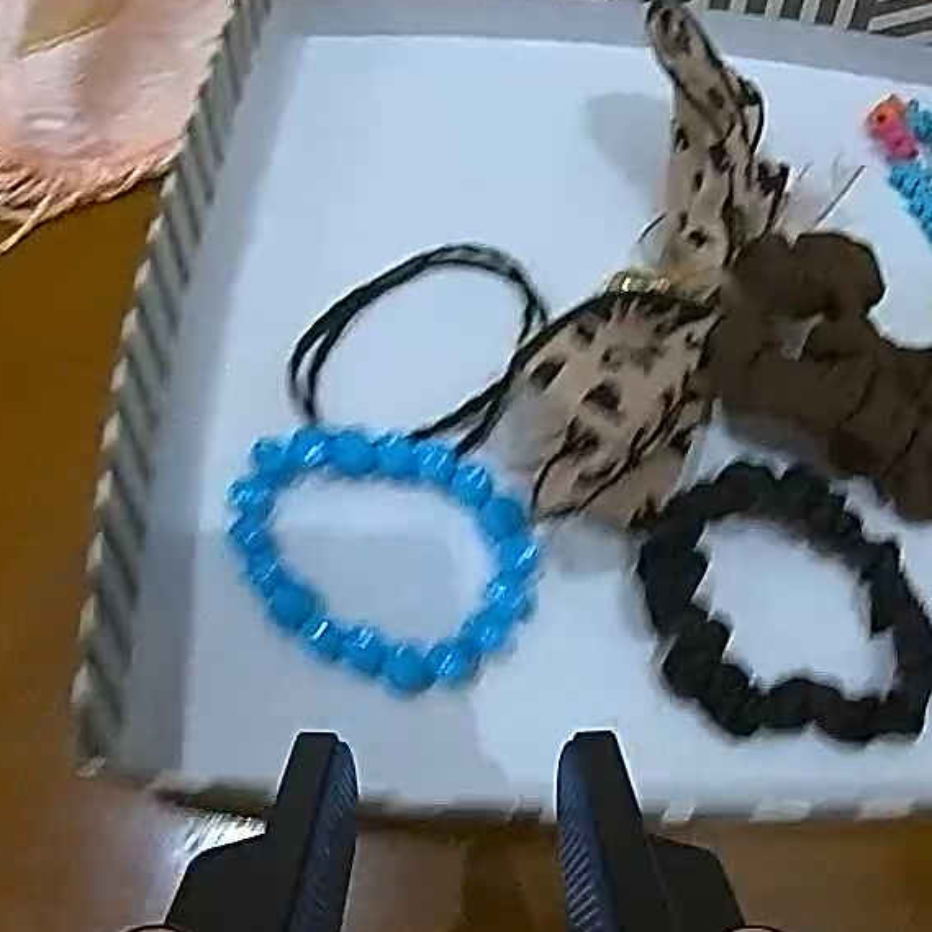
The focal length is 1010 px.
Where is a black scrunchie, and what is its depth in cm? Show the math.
Location: (788, 706)
Edges: (750, 463), (821, 737)
Size in the image = √((821 − 750)² + (737 − 463)²) = 283 px
Real size ≈ 6.0 cm
Depth = focal length × real size / size in the image = 1010 × 6.0 / 283 = 21.4 cm
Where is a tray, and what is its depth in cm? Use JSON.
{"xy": [131, 454], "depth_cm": 19.5}
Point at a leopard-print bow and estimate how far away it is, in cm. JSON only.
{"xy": [606, 387], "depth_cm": 17.9}
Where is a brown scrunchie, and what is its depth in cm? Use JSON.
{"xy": [885, 405], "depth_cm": 20.0}
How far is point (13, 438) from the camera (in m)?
0.237
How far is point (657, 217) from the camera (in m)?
0.256
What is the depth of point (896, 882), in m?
0.190
